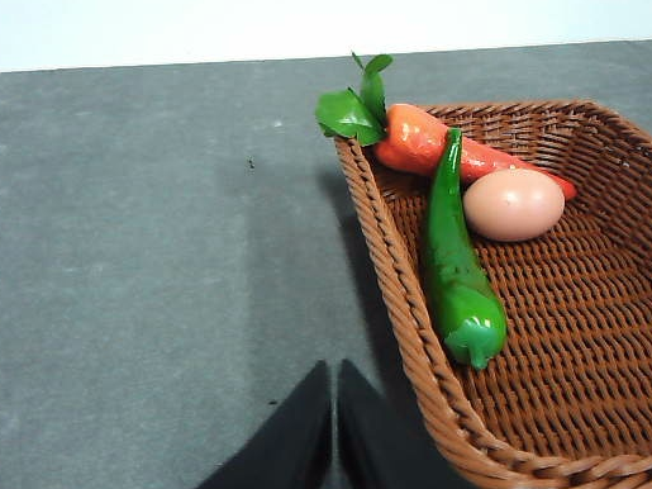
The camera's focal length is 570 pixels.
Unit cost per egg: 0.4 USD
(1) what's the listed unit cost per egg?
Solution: 0.4 USD
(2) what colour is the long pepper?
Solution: The pepper is green.
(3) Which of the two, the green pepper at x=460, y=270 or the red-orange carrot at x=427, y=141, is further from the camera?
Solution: The red-orange carrot
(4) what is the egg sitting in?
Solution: The egg is in the basket, next to the pepper and the carrot.
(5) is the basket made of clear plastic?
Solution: No, it's a brown woven wicker-style basket.
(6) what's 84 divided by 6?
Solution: 14
